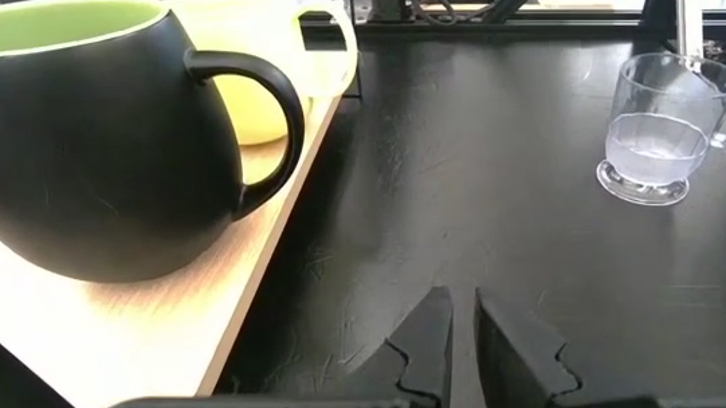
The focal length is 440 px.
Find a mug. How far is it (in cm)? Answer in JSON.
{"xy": [678, 94], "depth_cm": 27.2}
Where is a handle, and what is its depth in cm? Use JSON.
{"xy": [207, 62], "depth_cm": 17.7}
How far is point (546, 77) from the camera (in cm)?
50.5
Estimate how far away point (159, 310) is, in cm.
20.1
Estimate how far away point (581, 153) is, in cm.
38.1
